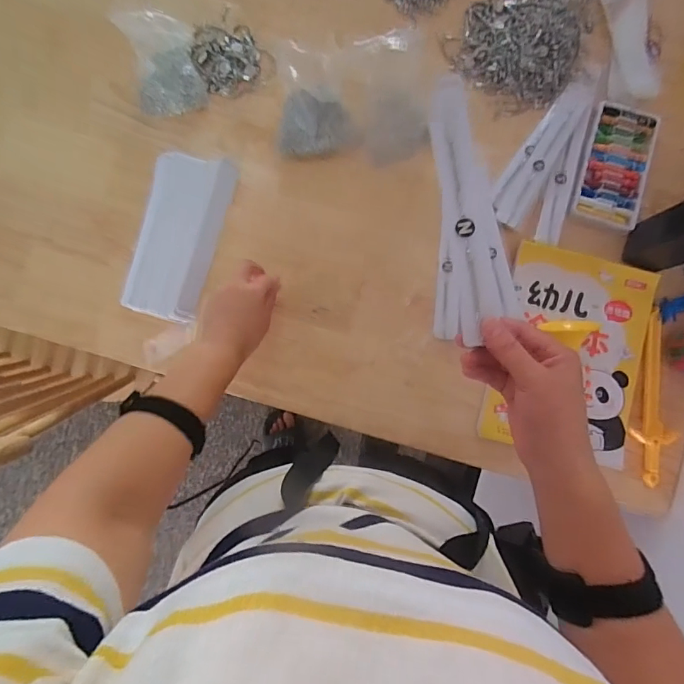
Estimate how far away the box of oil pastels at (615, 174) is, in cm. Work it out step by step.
Opposite edges: (631, 109), (600, 223)
Actual span ~ 15.5 cm
Apparent span = sqrt((631 - 600)**2 + (223 - 109)**2) = 118 px
Focal length ~ 450 px
Distance from the camera = focal length * actual span / apparent span = 450 * 15.5 / 118 = 59.1 cm
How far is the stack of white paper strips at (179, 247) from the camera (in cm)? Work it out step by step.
Opposite edges: (200, 158), (159, 318)
Actual span ~ 20.6 cm
Apparent span = sqrt((200 - 159)**2 + (318 - 158)**2) = 165 px
Distance from the camera = focal length * actual span / apparent span = 450 * 20.6 / 165 = 56.2 cm
